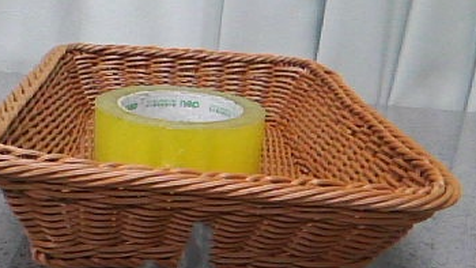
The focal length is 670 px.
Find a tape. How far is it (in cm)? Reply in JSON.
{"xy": [203, 129], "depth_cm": 38.3}
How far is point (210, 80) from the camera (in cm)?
61.3
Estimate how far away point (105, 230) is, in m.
0.325
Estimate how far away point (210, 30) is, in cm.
76.6
